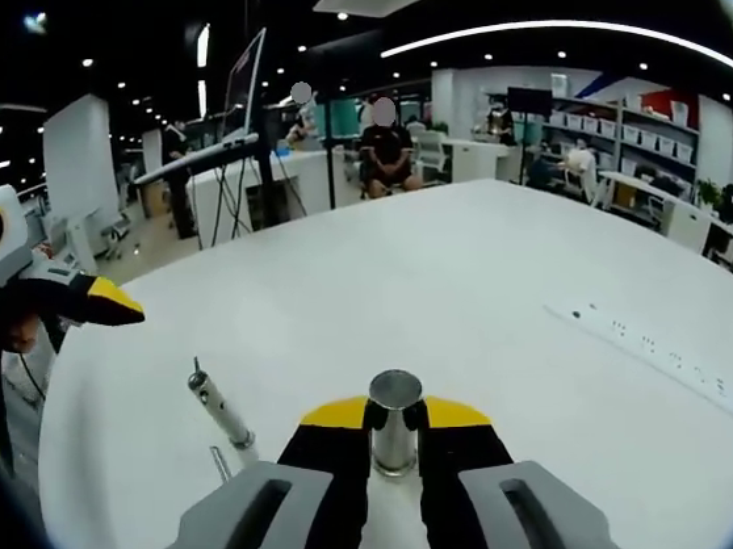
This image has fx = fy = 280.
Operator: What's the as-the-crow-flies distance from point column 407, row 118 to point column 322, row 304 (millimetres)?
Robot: 6087 millimetres
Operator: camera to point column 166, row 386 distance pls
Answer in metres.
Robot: 0.179 metres
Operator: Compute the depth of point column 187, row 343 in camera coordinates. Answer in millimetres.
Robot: 229 millimetres
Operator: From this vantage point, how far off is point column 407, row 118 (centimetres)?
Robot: 526.0 centimetres
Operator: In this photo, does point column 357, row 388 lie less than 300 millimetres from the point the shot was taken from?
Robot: Yes
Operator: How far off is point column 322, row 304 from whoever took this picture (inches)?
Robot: 11.0 inches
